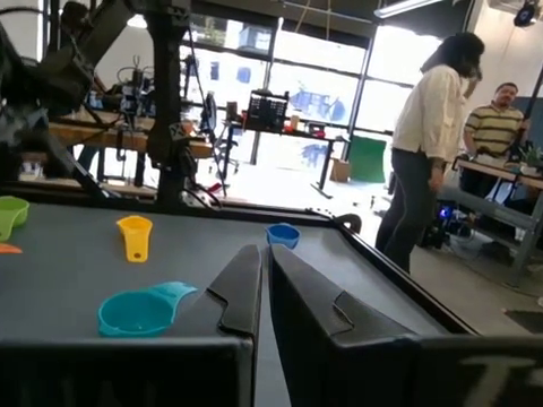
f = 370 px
Find any table. Give the pixel, then the depth in feet.
(513, 175), 9.7 ft
Straight-line distance, the spot at pixel (43, 263) to the spot at pixel (333, 88)? (Unit: feet)
Approximately 15.4 ft
